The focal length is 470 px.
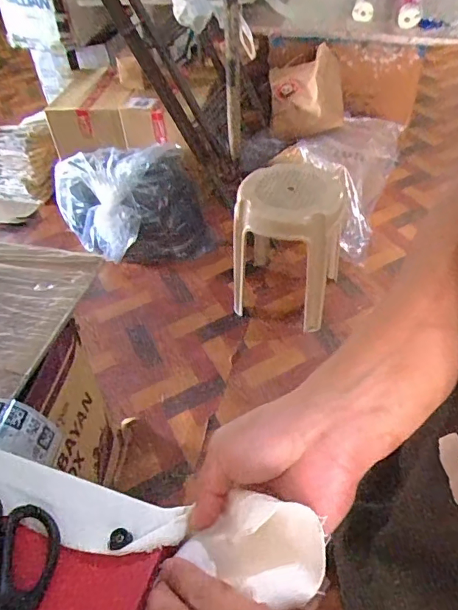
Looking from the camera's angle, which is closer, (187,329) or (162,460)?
(162,460)

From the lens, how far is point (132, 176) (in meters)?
1.646

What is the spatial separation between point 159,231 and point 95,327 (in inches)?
16.21

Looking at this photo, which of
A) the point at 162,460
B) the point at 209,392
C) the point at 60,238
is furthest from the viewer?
the point at 60,238

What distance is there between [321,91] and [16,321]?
58.46 inches

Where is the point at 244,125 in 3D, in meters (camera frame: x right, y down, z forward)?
(0.060, -0.701, 1.842)

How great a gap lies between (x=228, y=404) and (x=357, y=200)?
0.953 m

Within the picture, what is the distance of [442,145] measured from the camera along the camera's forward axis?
2.382 metres

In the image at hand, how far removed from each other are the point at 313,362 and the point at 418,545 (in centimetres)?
116.3

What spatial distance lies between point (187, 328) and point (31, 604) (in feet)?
4.471

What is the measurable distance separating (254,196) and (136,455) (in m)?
0.815

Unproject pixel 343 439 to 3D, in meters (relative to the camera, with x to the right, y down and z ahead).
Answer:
(0.067, 0.079, 0.276)

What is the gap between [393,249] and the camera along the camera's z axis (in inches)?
72.89

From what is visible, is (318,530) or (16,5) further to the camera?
(16,5)

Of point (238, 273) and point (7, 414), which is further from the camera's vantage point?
point (238, 273)

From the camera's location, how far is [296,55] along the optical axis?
1.949 m

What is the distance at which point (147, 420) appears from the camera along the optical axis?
4.412 ft

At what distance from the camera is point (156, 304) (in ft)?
5.551

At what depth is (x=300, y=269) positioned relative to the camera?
6.352ft

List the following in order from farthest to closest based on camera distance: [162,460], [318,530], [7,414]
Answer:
[162,460]
[7,414]
[318,530]

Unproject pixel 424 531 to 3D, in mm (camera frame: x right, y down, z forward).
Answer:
(133, 153, 320)

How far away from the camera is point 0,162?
84.35 inches

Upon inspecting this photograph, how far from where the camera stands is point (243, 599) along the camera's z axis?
0.807ft
